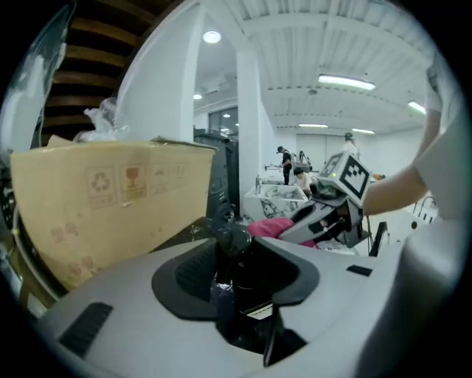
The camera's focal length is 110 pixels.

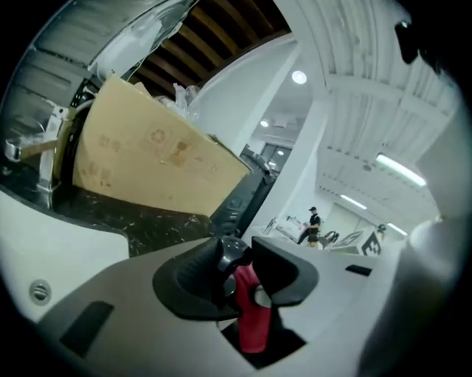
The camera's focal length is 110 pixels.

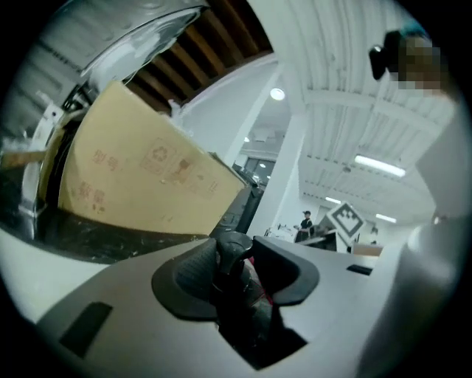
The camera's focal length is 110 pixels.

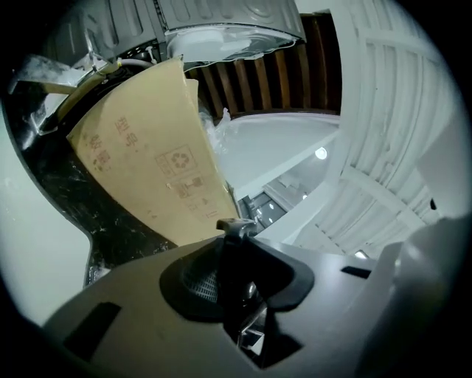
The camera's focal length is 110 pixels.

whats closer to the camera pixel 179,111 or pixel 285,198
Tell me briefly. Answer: It's pixel 179,111.
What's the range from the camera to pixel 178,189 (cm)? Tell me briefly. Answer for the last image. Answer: That's 23.2 centimetres.
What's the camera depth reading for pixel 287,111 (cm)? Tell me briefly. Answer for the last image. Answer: Its depth is about 126.9 centimetres.
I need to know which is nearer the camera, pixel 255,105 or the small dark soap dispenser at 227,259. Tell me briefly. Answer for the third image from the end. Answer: The nearer one is the small dark soap dispenser at 227,259.
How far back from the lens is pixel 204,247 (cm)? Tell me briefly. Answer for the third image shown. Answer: 7.9 centimetres from the camera.
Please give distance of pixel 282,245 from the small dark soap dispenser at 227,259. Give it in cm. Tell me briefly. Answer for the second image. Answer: Around 4.9 centimetres, point to point.
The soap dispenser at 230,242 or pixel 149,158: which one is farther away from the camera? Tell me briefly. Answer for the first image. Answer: That would be pixel 149,158.
